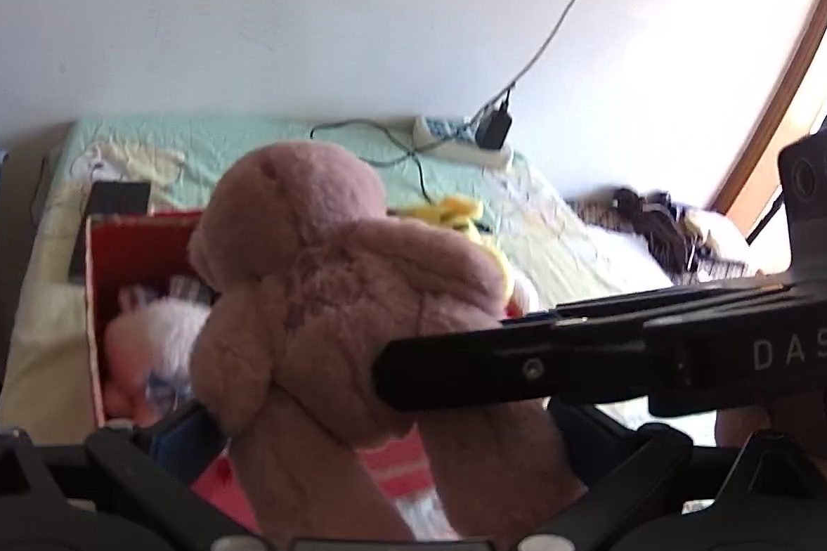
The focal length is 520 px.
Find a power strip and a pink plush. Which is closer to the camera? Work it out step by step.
Power strip: pixel (431, 130), depth ≈ 84.7 cm
Pink plush: pixel (317, 279), depth ≈ 13.4 cm
Comparison: 13.4 < 84.7
Closer: pink plush
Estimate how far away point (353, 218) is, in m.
0.14
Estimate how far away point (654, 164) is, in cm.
122.4
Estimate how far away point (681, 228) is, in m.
1.25
